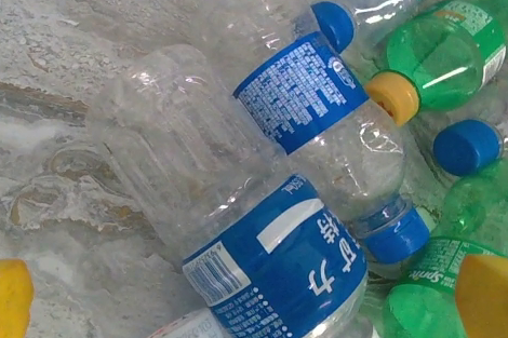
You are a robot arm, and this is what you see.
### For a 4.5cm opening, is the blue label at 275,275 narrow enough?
Nope

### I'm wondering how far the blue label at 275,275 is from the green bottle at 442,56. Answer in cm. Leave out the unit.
16.3

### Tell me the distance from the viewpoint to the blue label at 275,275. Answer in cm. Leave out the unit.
14.6

